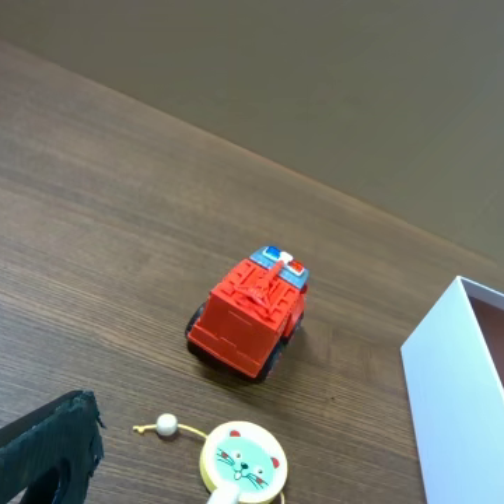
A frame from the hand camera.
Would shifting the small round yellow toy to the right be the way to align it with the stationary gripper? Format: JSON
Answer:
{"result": true}
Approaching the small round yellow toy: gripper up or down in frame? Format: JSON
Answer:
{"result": "down"}
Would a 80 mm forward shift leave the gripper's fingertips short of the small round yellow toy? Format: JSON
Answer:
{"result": true}
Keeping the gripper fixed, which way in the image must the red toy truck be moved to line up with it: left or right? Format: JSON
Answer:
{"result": "right"}
